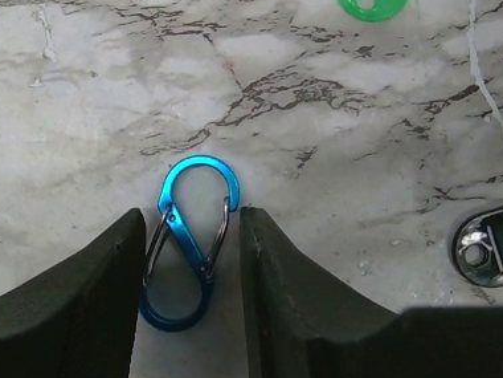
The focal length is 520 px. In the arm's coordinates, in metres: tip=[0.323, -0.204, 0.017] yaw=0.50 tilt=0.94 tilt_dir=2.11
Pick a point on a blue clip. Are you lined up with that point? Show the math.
Blue clip: pixel (174, 224)
Going straight down, the gripper lands at: (194, 219)
Offset right in the image ≈ -0.006 m
Offset up in the image ≈ -0.001 m
Image right, in the arm's axes = (cos(yaw), sin(yaw)) = (cos(0.50), sin(0.50)) = (0.878, 0.479)
Image up, in the arm's axes = (-sin(yaw), cos(yaw)) = (-0.479, 0.878)
Move = offset right × image right + offset up × image up = -0.006 × (0.878, 0.479) + (-0.001) × (-0.479, 0.878) = (-0.005, -0.004) m
New position = tip + move = (0.323, -0.204) + (-0.005, -0.004) = (0.318, -0.208) m
Length of the move = √((-0.005)² + (-0.004)²) = 0.006 m
Lined up (within 0.02 m)? 0.006 < 0.02, so yes
